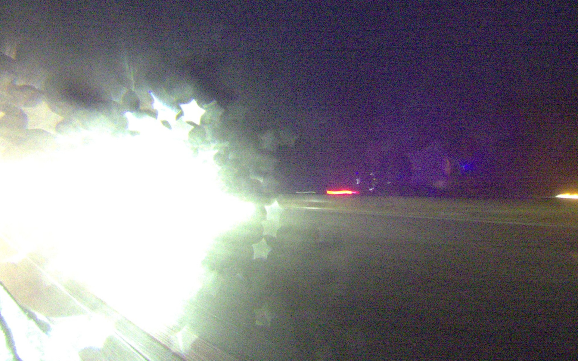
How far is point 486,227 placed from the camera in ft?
30.5

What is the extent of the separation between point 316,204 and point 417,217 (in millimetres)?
5538

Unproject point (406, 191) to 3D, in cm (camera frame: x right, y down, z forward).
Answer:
(553, 53, 1362)

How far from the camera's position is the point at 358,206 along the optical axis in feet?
49.4

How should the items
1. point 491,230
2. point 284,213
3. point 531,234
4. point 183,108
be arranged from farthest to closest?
point 284,213, point 491,230, point 531,234, point 183,108

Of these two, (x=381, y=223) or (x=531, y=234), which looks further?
(x=381, y=223)

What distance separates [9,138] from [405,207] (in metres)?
13.3

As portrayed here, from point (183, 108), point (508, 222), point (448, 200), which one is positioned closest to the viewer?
point (183, 108)

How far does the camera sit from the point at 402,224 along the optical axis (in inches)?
398

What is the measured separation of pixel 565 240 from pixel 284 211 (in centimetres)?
1068

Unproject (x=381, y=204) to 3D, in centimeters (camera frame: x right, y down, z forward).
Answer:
(463, 117, 1439)

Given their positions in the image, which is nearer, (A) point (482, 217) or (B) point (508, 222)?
(B) point (508, 222)

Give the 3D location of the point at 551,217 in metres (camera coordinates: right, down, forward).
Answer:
(9.12, 1.24, 10.27)

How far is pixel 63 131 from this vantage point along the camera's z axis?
3.56 m

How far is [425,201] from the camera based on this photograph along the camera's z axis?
42.8 feet

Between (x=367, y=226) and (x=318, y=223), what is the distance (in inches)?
70.7

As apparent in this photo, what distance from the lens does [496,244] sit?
686cm

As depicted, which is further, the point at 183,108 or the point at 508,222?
the point at 508,222

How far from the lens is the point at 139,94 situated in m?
1.31

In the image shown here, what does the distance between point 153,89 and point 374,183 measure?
68.9m

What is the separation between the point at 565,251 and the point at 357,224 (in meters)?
5.30

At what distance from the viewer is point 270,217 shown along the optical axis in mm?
12699

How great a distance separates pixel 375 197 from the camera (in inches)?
575
